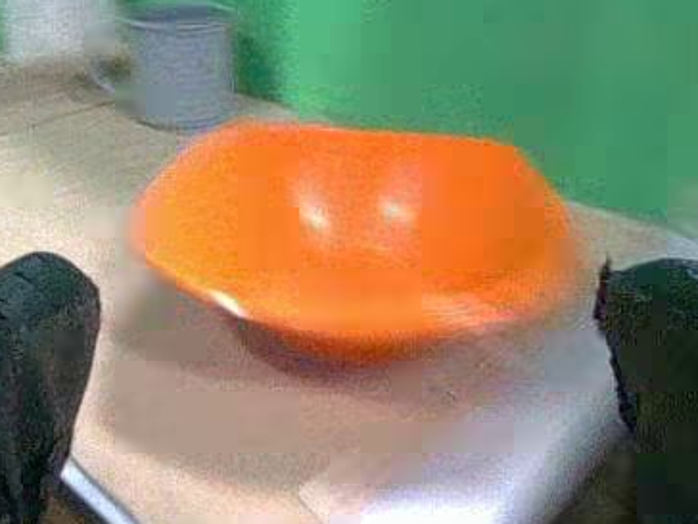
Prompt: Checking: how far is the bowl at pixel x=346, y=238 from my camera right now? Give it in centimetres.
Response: 41.1 cm

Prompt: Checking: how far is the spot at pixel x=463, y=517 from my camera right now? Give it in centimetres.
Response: 27.1 cm

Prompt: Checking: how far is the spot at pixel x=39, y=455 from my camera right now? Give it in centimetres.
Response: 7.8 cm

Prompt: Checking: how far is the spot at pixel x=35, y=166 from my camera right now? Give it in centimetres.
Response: 51.0 cm

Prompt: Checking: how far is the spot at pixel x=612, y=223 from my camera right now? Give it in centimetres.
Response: 45.7 cm

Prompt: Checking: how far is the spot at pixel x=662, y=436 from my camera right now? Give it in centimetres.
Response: 9.0 cm

